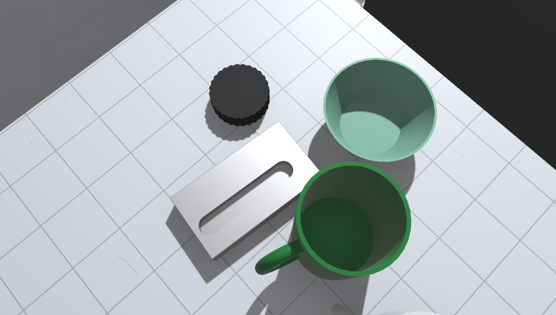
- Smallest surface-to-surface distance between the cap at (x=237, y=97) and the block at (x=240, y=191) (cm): 2.0
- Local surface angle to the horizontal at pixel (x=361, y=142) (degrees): 0
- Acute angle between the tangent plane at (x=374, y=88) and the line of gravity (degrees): 27
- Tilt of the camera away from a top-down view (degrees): 18
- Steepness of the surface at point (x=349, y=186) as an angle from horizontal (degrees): 90
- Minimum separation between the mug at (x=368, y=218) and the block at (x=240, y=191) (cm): 0.9
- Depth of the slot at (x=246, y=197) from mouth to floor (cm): 0.9
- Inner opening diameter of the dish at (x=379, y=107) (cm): 9.7
